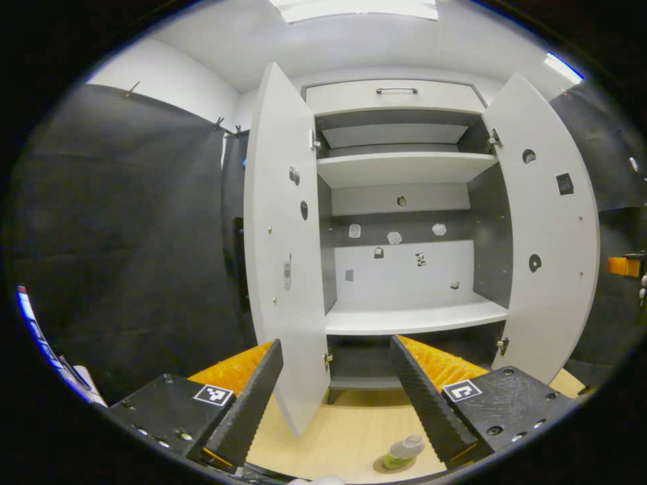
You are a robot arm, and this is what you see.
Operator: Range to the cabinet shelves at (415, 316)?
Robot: 46.8 cm.
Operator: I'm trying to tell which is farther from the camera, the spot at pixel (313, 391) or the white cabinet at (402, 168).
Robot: The white cabinet at (402, 168).
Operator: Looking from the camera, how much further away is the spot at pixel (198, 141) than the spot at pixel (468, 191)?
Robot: 24.4 cm.
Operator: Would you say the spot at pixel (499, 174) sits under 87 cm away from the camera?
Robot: Yep.
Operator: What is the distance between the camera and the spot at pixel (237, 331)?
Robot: 105.1 cm.
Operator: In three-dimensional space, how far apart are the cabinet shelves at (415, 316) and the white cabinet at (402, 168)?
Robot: 42.9 cm.
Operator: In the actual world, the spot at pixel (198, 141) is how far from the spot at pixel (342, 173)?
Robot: 81.3 cm.
